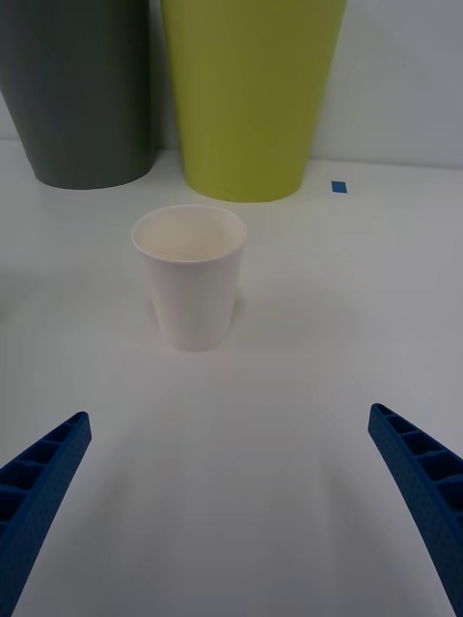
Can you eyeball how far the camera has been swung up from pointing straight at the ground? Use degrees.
50
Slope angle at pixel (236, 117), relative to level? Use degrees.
83
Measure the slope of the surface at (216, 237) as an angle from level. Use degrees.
80
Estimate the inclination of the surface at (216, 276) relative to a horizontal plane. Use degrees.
82
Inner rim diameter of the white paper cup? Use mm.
62
